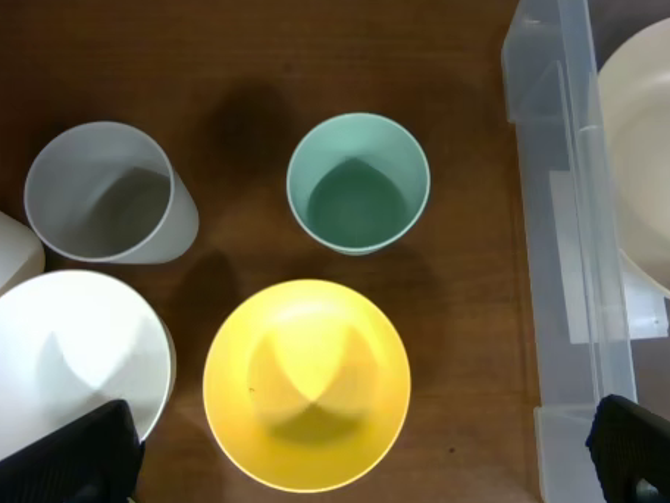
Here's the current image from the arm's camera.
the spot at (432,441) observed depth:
0.314 m.
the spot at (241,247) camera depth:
0.339 m.
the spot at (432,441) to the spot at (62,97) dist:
0.360 m.
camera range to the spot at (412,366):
0.322 m.
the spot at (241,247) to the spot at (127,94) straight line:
0.144 m.
